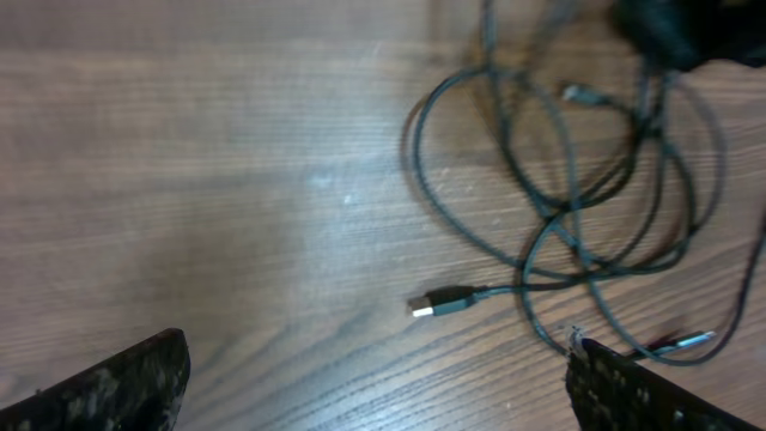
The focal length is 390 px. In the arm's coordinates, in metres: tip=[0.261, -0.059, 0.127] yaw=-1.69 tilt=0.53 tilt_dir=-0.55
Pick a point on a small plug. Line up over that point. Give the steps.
Small plug: at (445, 301)
Going straight down, the gripper lands at: (326, 276)
Offset right in the image ≈ 0.076 m
Offset up in the image ≈ -0.017 m
Image right, in the arm's axes = (cos(yaw), sin(yaw)) = (cos(-1.69), sin(-1.69)) = (-0.119, -0.993)
Image up, in the arm's axes = (-sin(yaw), cos(yaw)) = (0.993, -0.119)
Move = offset right × image right + offset up × image up = 0.076 × (-0.119, -0.993) + (-0.017) × (0.993, -0.119) = (-0.026, -0.073) m
Goal = tip + move = (0.261, -0.059) + (-0.026, -0.073) = (0.235, -0.132) m
Length of the move = √((-0.026)² + (-0.073)²) = 0.077 m
Already lined up (within 0.02 m)? 0.077 ≥ 0.02, so no
